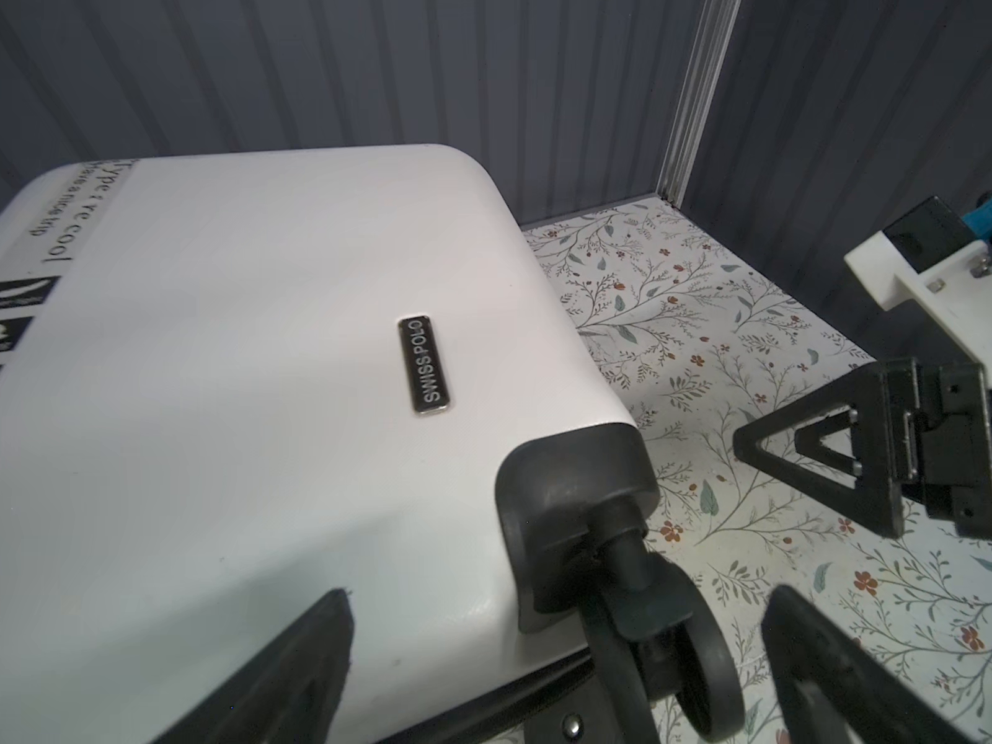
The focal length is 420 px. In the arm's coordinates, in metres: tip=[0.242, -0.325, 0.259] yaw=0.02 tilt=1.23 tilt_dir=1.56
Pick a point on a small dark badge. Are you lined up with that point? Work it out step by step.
Small dark badge: pixel (426, 380)
Going straight down, the gripper lands at: (528, 706)
Error right in the image ≈ -0.050 m
Error up in the image ≈ 0.092 m
Image right, in the arm's axes = (cos(yaw), sin(yaw)) = (cos(0.02), sin(0.02)) = (1.000, 0.020)
Image up, in the arm's axes = (-sin(yaw), cos(yaw)) = (-0.020, 1.000)
Move = error right × image right + error up × image up = -0.050 × (1.000, 0.020) + 0.092 × (-0.020, 1.000) = (-0.052, 0.091) m
Target = tip + move = (0.242, -0.325) + (-0.052, 0.091) = (0.190, -0.234) m
Length of the move = √((-0.052)² + 0.091²) = 0.105 m
Lined up (within 0.02 m)? 0.105 ≥ 0.02, so no
